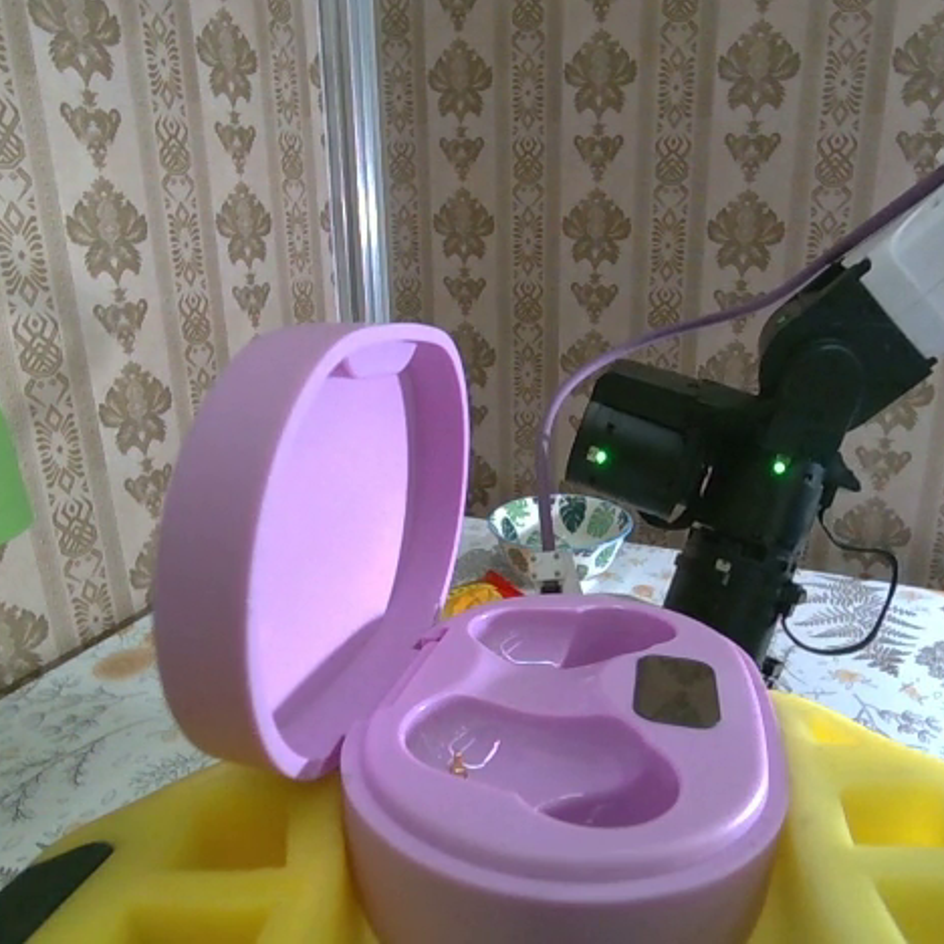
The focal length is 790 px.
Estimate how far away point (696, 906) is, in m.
0.061
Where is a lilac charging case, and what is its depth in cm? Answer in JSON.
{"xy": [561, 763], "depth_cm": 7.6}
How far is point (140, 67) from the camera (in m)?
0.580
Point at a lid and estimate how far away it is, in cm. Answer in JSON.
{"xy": [341, 602], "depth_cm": 10.9}
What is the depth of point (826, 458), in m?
0.362
